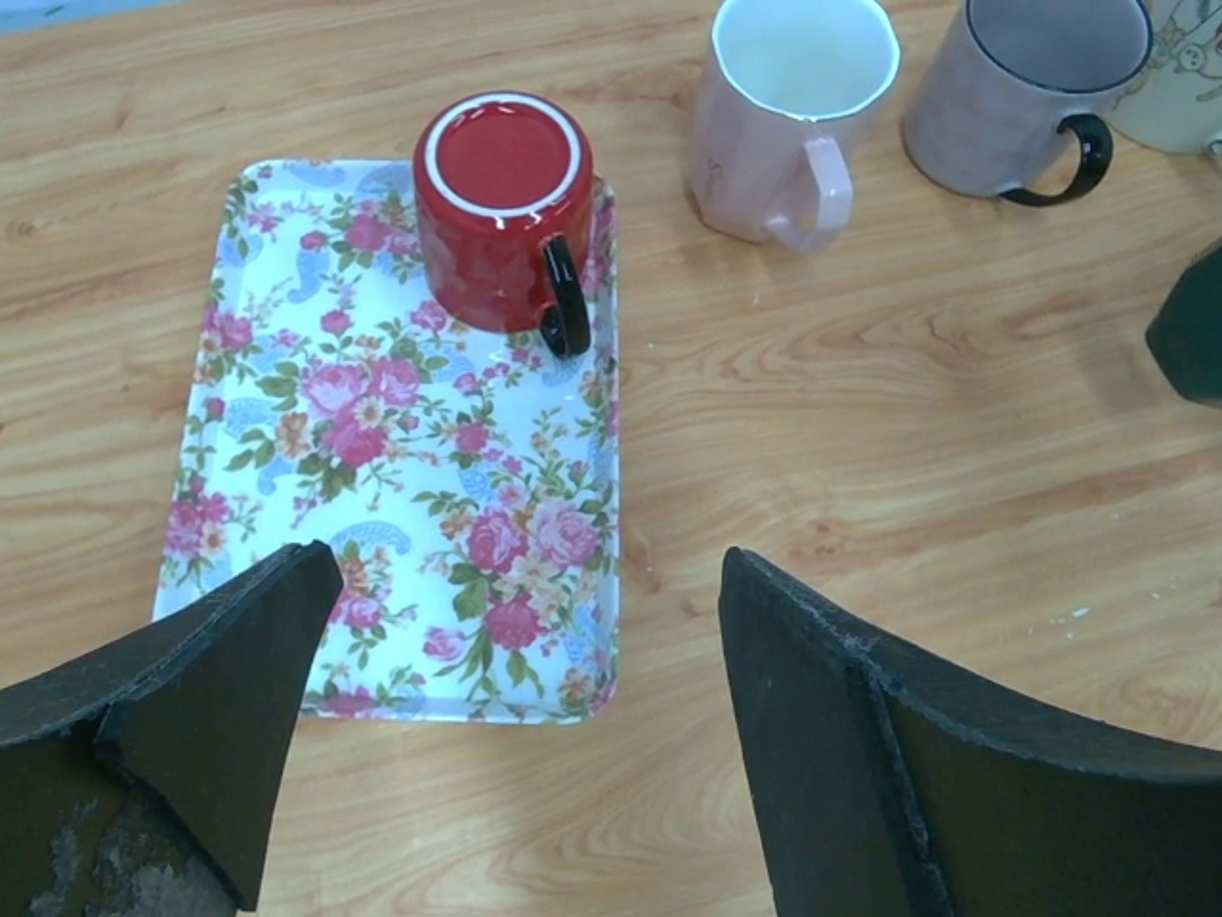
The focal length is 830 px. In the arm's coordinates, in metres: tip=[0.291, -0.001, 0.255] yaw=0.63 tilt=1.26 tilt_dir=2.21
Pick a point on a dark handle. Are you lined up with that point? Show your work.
Dark handle: at (562, 325)
Going straight down, the gripper lands at: (539, 698)
Offset right in the picture ~ 0.011 m
Offset up in the picture ~ 0.166 m
Picture right, in the arm's axes = (cos(yaw), sin(yaw)) = (cos(0.63), sin(0.63)) = (0.808, 0.589)
Picture up, in the arm's axes = (-sin(yaw), cos(yaw)) = (-0.589, 0.808)
Move = offset right * picture right + offset up * picture up = 0.011 * (0.808, 0.589) + 0.166 * (-0.589, 0.808) = (-0.089, 0.141) m
Goal = tip + move = (0.291, -0.001) + (-0.089, 0.141) = (0.202, 0.140) m
Length of the move = sqrt((-0.089)**2 + 0.141**2) = 0.167 m
Lined up (within 0.02 m)? 0.167 >= 0.02, so no
